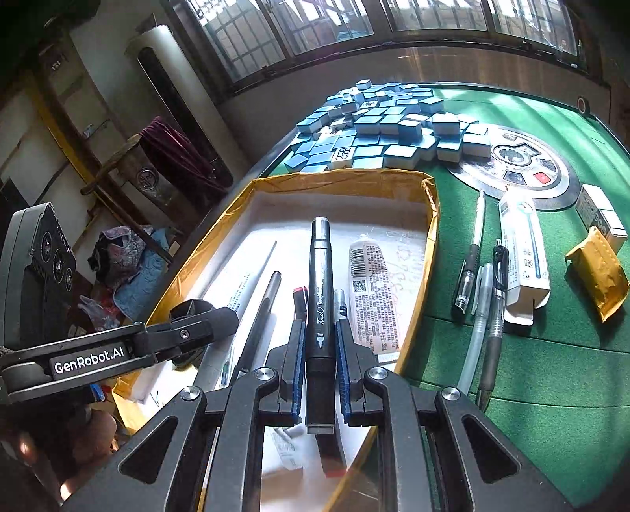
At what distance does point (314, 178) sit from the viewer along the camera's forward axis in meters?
0.254

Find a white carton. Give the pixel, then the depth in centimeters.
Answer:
[524, 252], 14.1 centimeters

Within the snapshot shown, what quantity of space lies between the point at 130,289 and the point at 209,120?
1.254 m

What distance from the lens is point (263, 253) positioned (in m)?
0.260

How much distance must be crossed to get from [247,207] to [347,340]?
0.243 m

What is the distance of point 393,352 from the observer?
0.148 m

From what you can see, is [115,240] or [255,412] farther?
[115,240]

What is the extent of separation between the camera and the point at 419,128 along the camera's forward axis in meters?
0.279

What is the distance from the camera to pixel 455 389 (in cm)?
6.6

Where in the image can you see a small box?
(603, 217)

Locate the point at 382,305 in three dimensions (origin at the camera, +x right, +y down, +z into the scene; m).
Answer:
(0.046, 0.028, 0.165)

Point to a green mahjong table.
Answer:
(551, 374)

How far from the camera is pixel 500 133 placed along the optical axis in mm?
266

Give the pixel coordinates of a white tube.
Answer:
[372, 292]

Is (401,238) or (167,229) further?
(167,229)

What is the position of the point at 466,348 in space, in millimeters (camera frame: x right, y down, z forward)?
(106, 58, 140)

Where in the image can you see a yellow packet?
[601,272]

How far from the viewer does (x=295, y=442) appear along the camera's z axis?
0.432ft

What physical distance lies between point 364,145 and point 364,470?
0.376 m

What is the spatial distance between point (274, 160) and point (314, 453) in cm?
44.1

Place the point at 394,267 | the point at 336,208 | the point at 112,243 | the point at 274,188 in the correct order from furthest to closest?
1. the point at 112,243
2. the point at 274,188
3. the point at 336,208
4. the point at 394,267

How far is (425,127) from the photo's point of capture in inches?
11.85

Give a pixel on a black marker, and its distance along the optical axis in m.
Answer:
[320, 292], 0.133 m
